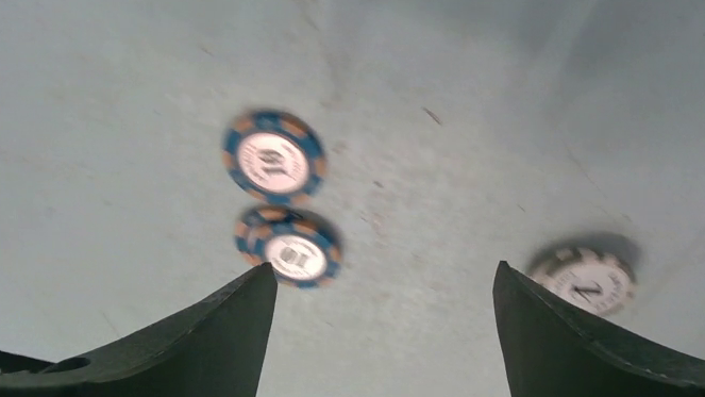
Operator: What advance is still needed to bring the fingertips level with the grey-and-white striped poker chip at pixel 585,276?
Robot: 23 mm
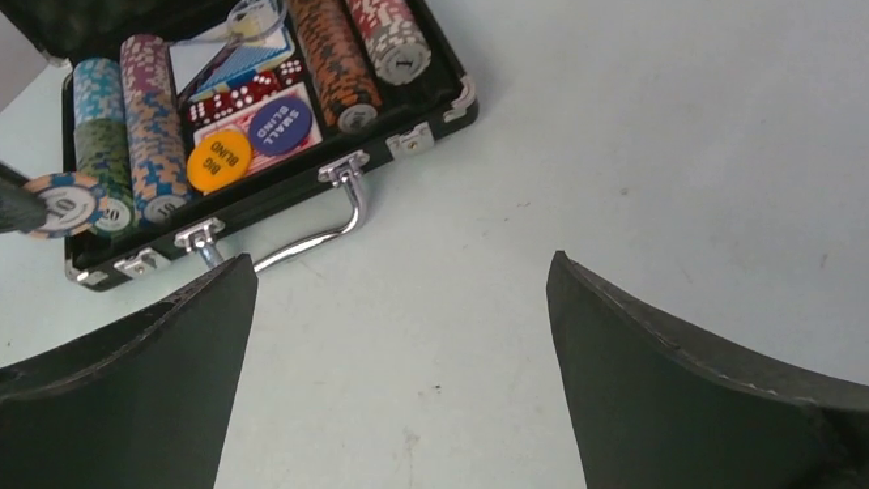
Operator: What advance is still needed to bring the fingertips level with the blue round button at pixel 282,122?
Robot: 212 mm
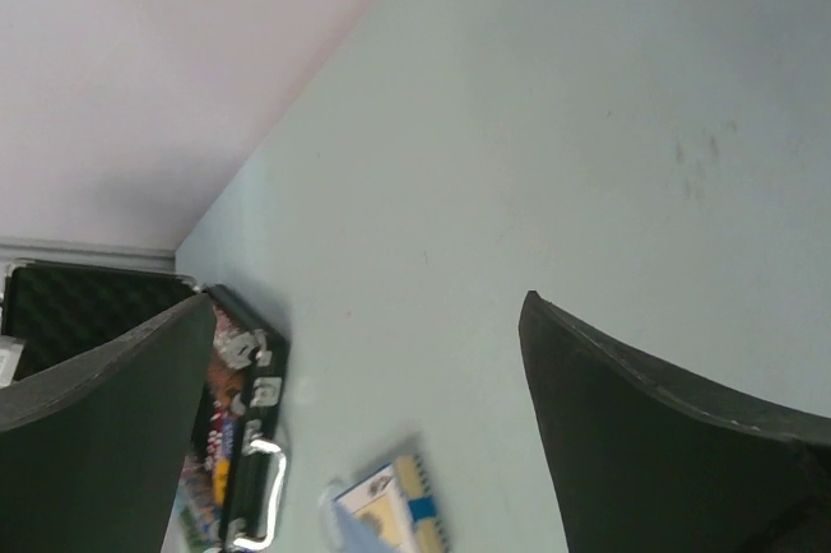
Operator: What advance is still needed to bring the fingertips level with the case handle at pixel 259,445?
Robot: 98 mm
